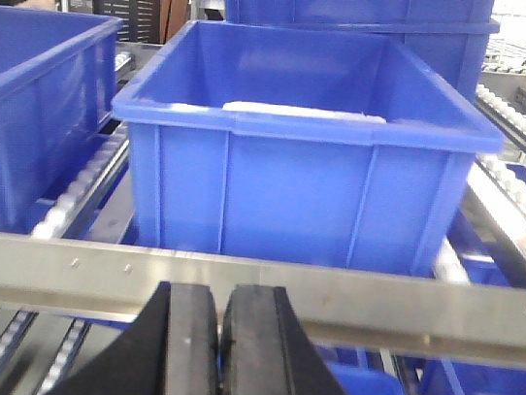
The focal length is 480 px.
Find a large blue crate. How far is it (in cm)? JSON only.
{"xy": [340, 191], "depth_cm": 46.0}
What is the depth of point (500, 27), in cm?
83.4
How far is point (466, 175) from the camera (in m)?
0.444
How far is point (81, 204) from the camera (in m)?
0.625
